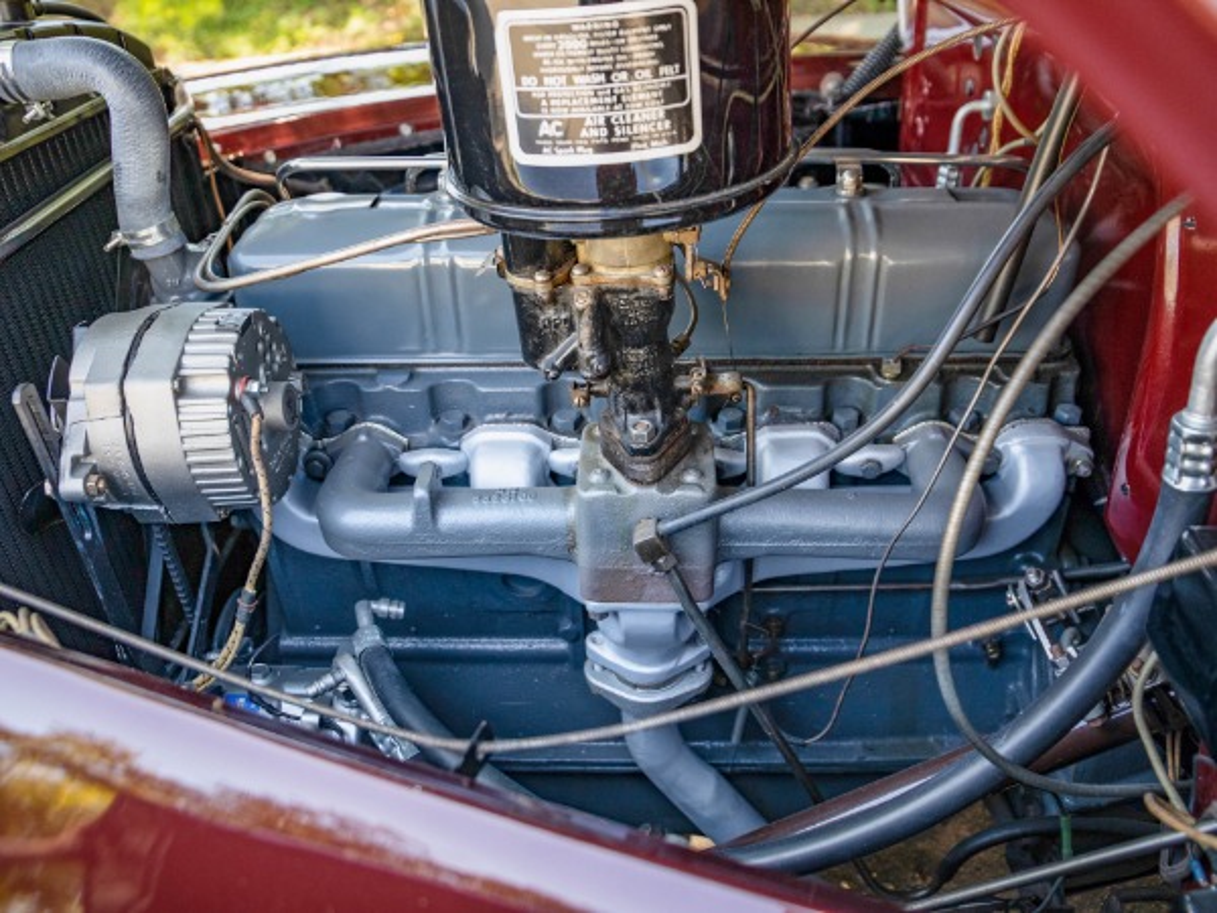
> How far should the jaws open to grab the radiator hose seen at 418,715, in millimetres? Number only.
24
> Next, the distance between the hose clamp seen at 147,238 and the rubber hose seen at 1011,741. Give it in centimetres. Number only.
71.5
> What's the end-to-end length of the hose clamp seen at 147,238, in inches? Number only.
2.3
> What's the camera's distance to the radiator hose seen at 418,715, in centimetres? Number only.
134.3
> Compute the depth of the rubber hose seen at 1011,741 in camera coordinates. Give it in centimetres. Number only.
113.0
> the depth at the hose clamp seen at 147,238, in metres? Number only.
1.285
